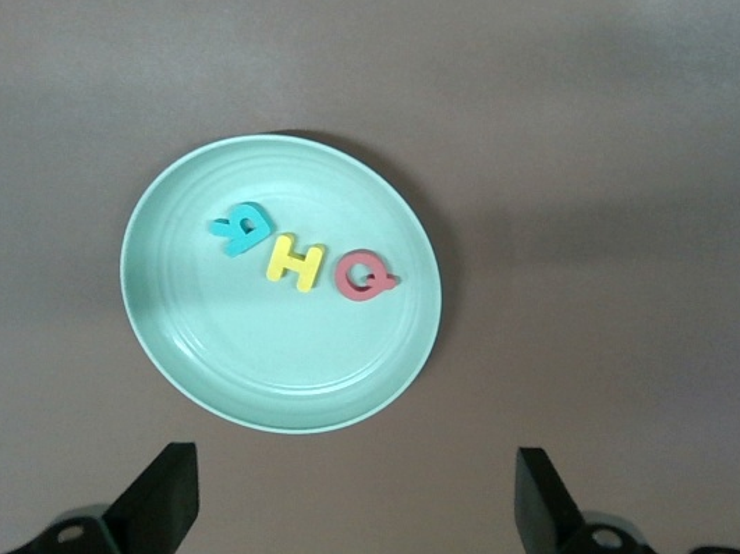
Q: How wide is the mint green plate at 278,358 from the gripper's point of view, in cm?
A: 19.8 cm
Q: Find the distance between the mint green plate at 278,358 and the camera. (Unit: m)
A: 0.372 m
